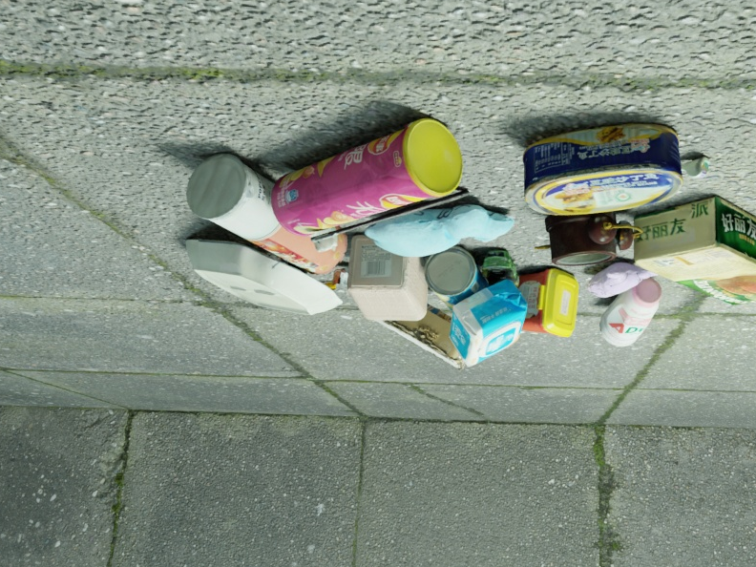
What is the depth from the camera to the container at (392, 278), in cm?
114.8
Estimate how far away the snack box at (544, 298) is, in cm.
125.5
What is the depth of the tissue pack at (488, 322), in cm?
118.9
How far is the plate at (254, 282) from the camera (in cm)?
113.5
